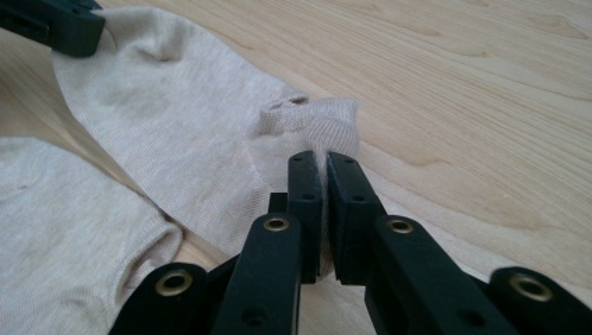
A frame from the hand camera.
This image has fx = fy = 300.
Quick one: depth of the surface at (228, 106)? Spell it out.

fifteen centimetres

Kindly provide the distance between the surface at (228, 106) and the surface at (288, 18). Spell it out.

ten centimetres

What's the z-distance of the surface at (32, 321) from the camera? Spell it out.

eleven centimetres

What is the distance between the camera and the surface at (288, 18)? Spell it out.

twenty-two centimetres

